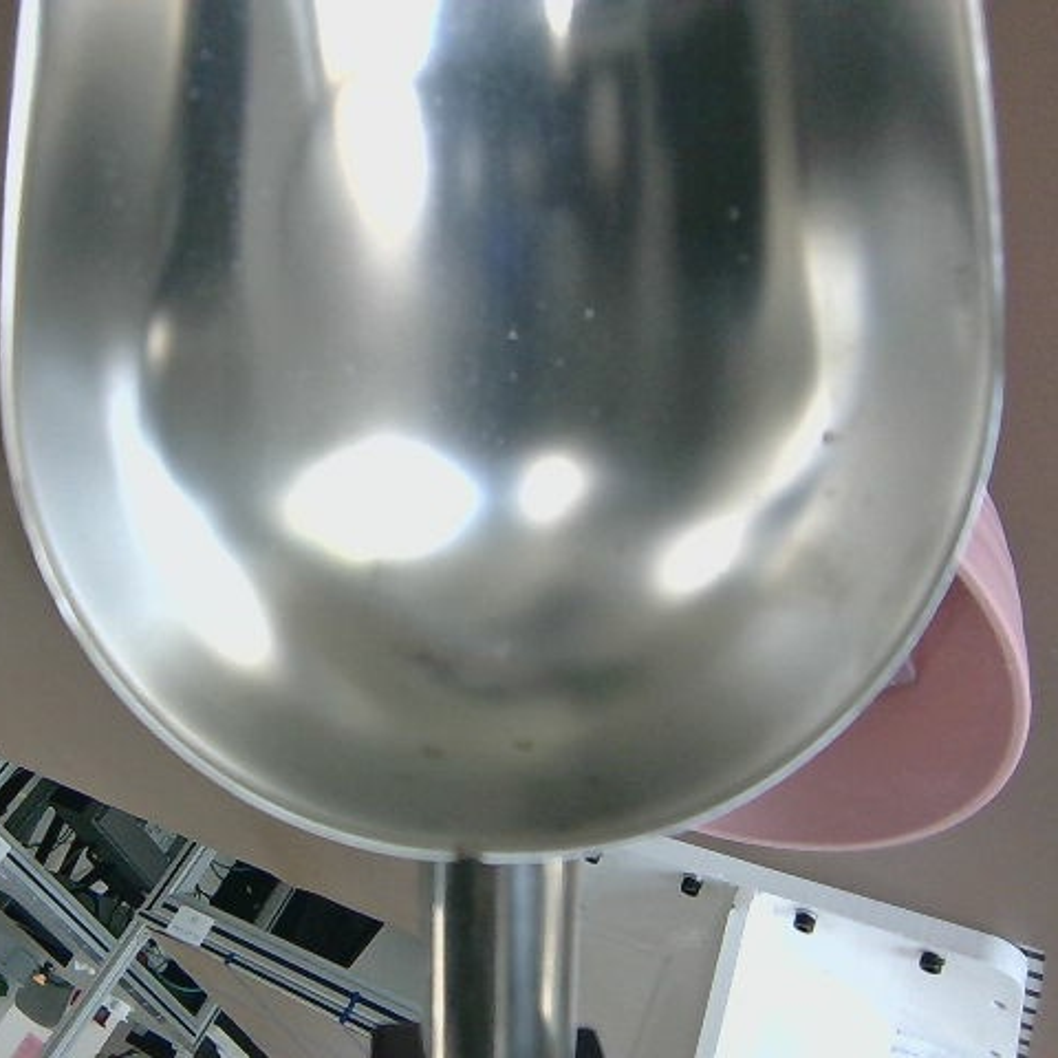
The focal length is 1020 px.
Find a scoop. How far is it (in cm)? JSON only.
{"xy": [490, 369], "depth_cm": 11.6}
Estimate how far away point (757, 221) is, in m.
0.117
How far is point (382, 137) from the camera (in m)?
0.114
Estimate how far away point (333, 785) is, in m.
0.102
